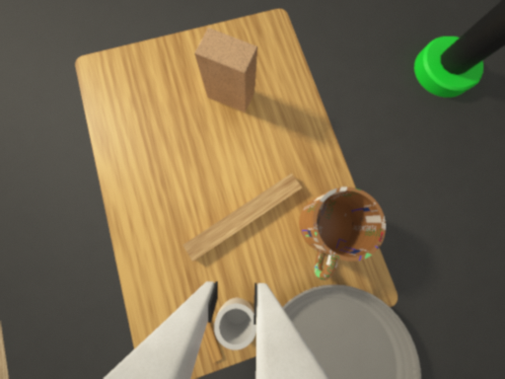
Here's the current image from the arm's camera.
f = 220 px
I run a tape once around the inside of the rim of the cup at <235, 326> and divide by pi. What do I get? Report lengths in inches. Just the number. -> 1.4
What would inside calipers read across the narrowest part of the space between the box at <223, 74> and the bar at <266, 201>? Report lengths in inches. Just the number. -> 4.4
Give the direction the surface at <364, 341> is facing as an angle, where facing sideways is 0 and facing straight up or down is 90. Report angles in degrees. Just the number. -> 90
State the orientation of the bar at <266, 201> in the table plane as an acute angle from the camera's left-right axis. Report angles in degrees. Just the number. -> 34
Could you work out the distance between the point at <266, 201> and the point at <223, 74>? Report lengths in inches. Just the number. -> 6.4
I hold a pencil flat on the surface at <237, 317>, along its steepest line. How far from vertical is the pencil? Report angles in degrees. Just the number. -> 90
